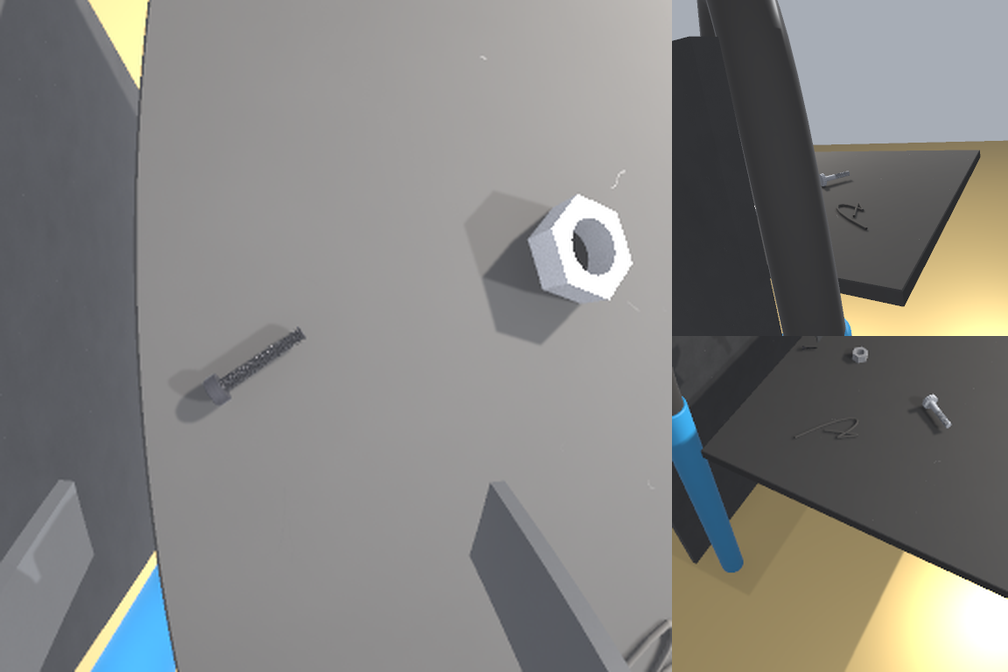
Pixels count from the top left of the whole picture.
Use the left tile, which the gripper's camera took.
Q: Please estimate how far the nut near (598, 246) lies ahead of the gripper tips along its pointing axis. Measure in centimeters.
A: 9.2 cm
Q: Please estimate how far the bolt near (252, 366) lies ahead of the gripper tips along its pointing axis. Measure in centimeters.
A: 7.9 cm
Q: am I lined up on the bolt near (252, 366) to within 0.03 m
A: yep
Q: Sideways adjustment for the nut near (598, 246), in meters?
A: right: 0.138 m
